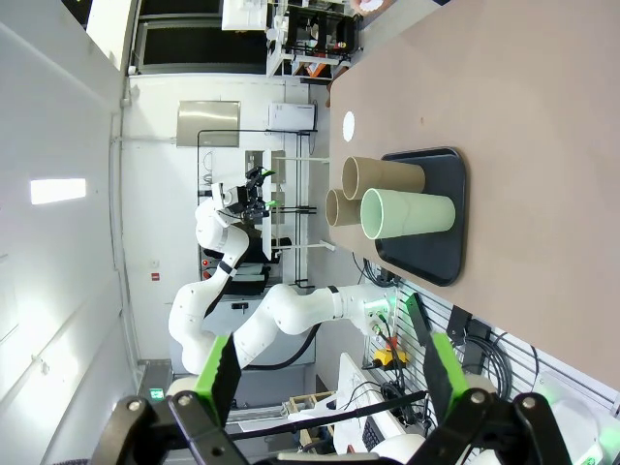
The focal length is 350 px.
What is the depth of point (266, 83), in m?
4.206
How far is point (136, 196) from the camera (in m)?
4.086
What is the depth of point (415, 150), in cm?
72.2
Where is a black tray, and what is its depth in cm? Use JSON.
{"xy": [431, 256], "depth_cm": 68.1}
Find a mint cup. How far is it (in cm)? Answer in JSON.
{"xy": [392, 213], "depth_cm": 55.1}
